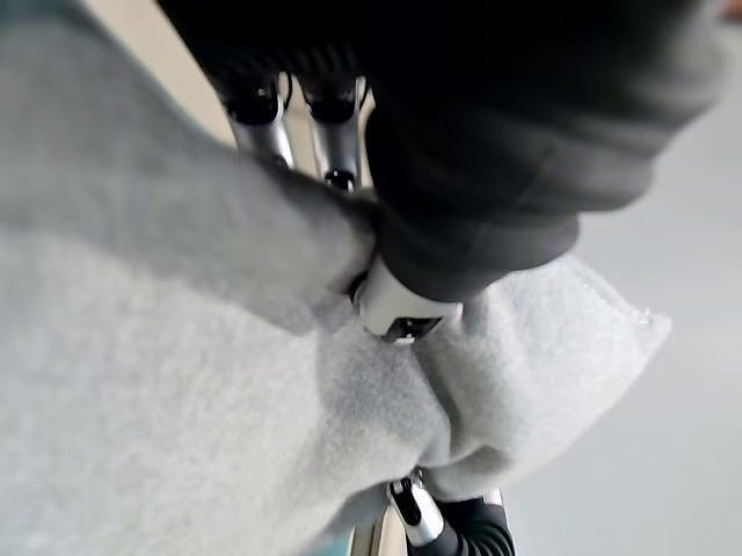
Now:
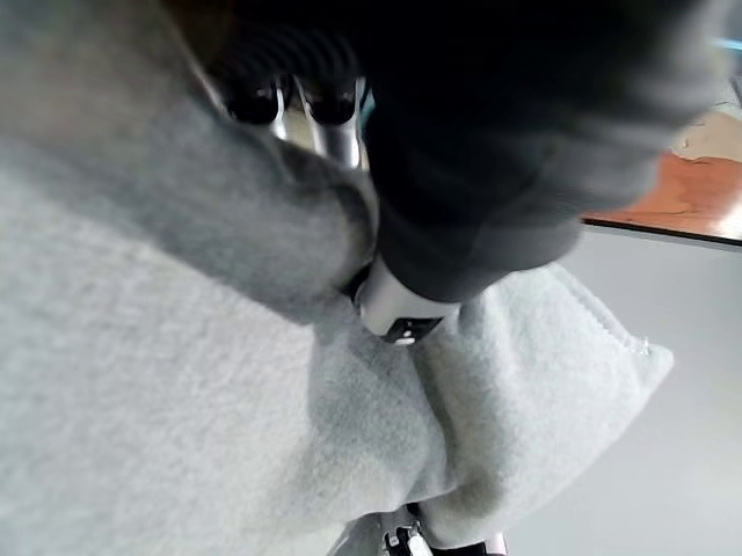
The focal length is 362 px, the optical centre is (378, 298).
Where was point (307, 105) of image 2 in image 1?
on the gripper
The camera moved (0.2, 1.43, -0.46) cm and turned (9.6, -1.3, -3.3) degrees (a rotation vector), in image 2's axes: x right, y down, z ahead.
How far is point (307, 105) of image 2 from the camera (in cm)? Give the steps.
Match in image 1: it moves with the camera, so can't triangulate
Depth ~ 12.2 cm
